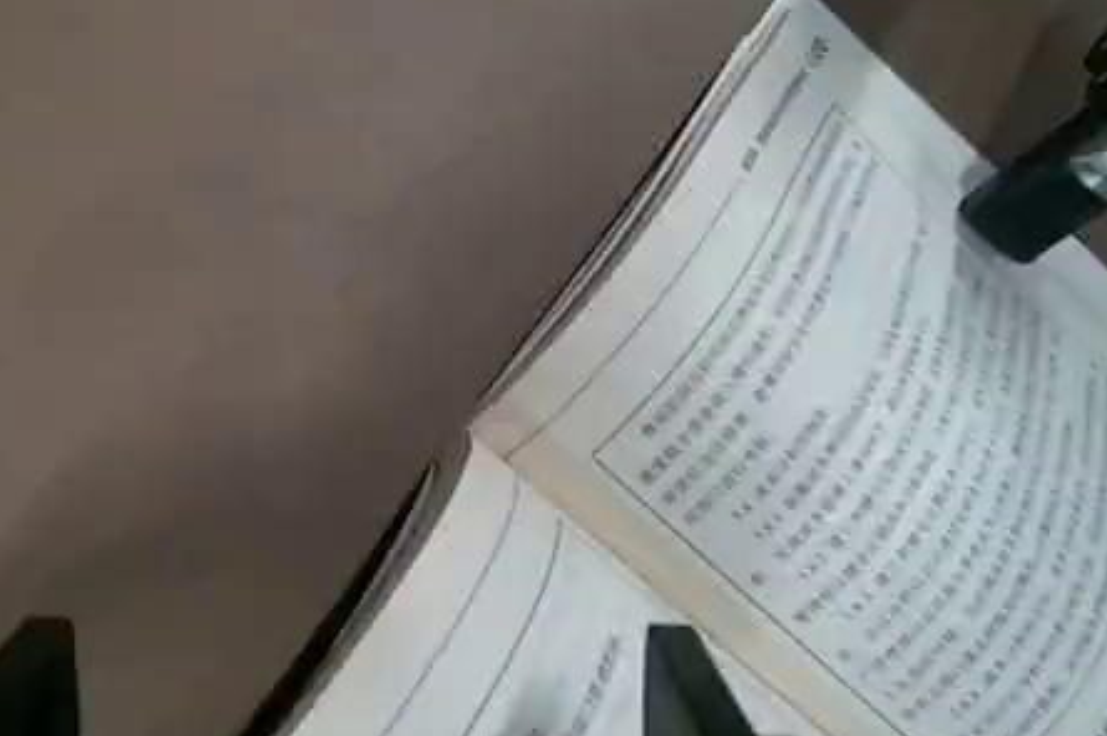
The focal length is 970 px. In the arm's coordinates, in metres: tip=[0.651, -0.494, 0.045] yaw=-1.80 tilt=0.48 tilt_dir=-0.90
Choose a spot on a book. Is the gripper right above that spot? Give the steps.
Book: at (856, 446)
Where the gripper would land: (355, 634)
Error right in the image ≈ 0.118 m
Error up in the image ≈ 0.038 m
Image right, in the arm's axes = (cos(yaw), sin(yaw)) = (cos(-1.80), sin(-1.80)) = (-0.227, -0.974)
Image up, in the arm's axes = (-sin(yaw), cos(yaw)) = (0.974, -0.227)
Move = error right × image right + error up × image up = 0.118 × (-0.227, -0.974) + 0.038 × (0.974, -0.227) = (0.010, -0.124) m
New position = tip + move = (0.651, -0.494) + (0.010, -0.124) = (0.661, -0.618) m
Length of the move = √(0.010² + (-0.124)²) = 0.124 m
Lined up (within 0.02 m)? 0.124 ≥ 0.02, so no
